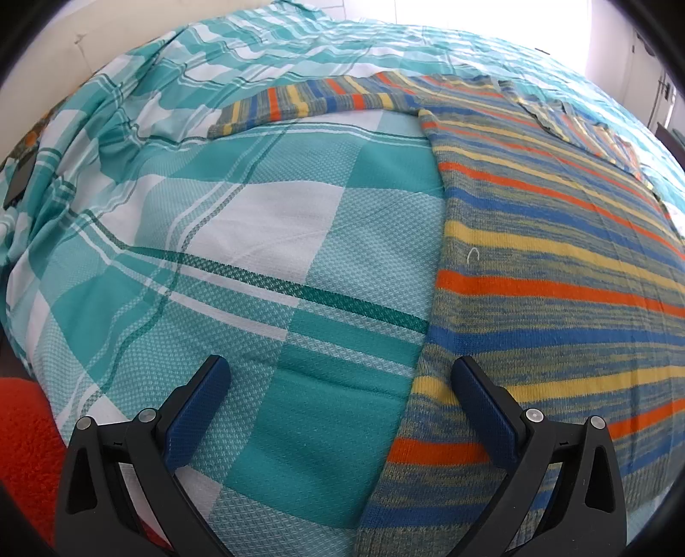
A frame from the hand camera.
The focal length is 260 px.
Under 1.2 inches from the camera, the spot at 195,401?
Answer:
nope
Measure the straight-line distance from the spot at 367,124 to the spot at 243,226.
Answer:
6 inches
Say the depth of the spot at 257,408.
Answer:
4 inches
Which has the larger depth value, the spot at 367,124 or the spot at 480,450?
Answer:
the spot at 367,124
